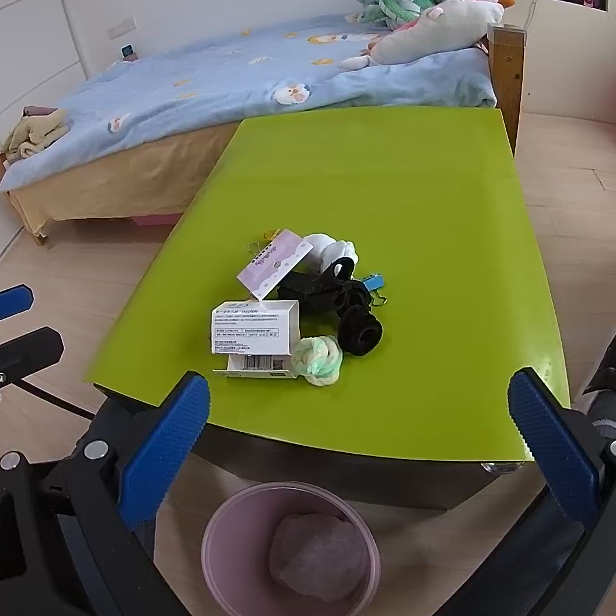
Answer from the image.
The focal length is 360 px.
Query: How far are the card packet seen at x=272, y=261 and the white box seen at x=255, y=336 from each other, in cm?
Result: 7.3
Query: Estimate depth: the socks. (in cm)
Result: 27.1
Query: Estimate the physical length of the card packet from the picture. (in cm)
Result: 6.3
